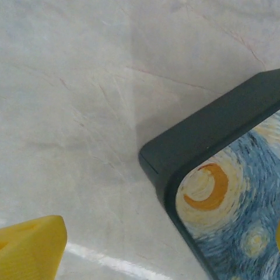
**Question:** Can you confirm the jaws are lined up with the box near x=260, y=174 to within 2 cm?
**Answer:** no

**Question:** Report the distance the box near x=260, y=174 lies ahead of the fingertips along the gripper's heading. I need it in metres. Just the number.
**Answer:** 0.014

